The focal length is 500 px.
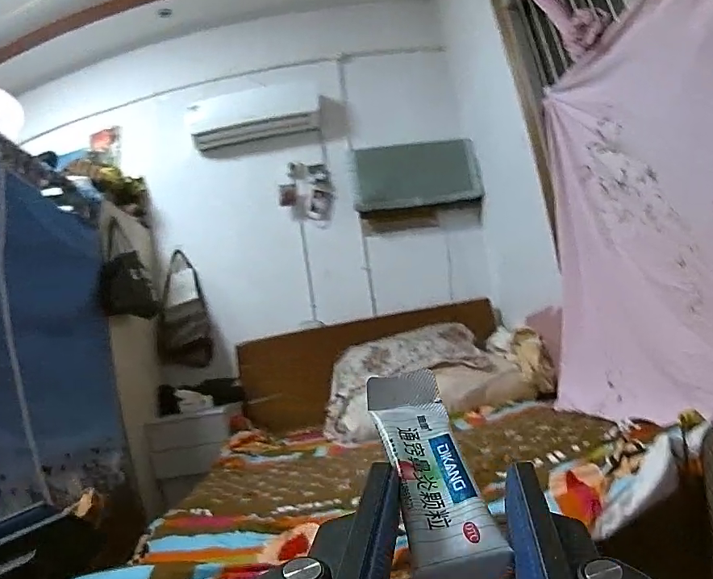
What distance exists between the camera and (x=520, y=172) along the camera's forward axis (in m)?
2.10

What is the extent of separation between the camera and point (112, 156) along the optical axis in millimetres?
2795

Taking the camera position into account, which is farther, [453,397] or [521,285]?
[521,285]

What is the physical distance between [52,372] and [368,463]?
1.06 m

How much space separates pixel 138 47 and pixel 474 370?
3051 millimetres

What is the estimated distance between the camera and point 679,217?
3.520ft

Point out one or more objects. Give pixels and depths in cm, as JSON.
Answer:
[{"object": "white medicine sachet", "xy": [441, 497], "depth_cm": 10.6}]

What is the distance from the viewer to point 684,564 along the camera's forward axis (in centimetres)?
58.2

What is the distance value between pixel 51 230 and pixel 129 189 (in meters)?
1.17

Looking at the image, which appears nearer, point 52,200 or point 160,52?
point 52,200

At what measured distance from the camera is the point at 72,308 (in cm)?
158.9

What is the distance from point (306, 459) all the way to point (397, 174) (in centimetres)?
163.3

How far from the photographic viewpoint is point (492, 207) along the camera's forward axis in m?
2.56

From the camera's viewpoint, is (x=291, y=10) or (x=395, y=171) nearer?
(x=395, y=171)

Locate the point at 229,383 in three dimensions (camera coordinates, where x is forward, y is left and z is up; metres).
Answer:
(2.482, 0.665, -0.466)

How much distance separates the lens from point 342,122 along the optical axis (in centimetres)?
284.6

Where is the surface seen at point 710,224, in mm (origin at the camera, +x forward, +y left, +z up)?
(956, -822, 181)

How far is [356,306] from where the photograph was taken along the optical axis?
2677mm
